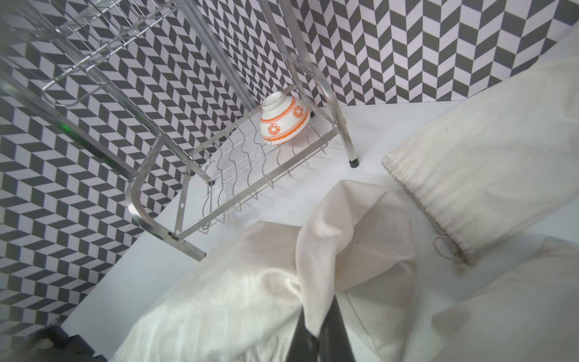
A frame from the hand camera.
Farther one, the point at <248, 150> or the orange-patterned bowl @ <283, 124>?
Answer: I think the point at <248, 150>.
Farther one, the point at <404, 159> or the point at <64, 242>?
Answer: I think the point at <64, 242>.
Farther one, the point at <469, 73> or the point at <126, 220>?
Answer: I think the point at <126, 220>.
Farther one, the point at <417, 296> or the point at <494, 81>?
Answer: I think the point at <494, 81>.
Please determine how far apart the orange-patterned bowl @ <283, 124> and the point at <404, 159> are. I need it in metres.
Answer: 0.230 m or so.
